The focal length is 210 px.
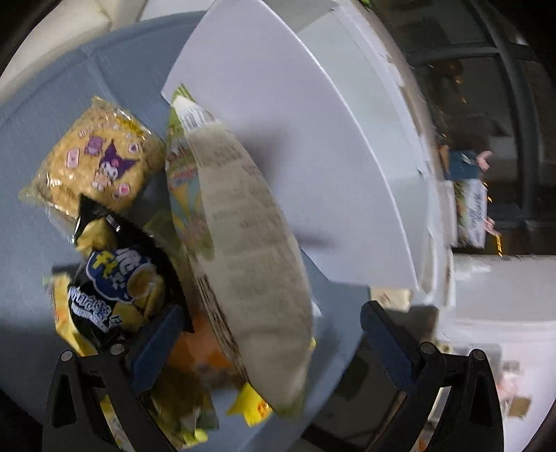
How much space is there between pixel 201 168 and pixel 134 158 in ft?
0.20

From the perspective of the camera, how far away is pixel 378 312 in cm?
9.4

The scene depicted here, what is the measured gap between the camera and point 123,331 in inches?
2.83

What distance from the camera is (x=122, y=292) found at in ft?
0.24

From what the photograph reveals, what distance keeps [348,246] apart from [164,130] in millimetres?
184

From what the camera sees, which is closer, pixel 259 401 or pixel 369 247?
pixel 259 401

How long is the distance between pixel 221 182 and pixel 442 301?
2.289 feet

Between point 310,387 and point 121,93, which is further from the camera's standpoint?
point 310,387

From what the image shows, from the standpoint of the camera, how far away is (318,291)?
0.831ft

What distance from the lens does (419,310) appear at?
541mm

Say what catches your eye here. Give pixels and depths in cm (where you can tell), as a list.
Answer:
- yellow Kuromi snack pack (97, 156)
- large pale-green snack bag (243, 243): 8.9 cm
- black-and-yellow chip bag (115, 278)

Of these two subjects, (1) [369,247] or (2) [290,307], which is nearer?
(2) [290,307]

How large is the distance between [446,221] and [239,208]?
57.2cm

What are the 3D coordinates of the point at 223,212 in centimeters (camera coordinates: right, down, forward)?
(-2.2, -1.2, 9.1)

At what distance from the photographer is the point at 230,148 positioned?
98 mm

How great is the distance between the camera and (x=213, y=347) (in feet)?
0.42

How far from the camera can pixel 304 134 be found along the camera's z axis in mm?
115

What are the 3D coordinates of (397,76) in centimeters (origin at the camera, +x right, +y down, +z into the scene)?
(18.5, -24.7, 20.9)
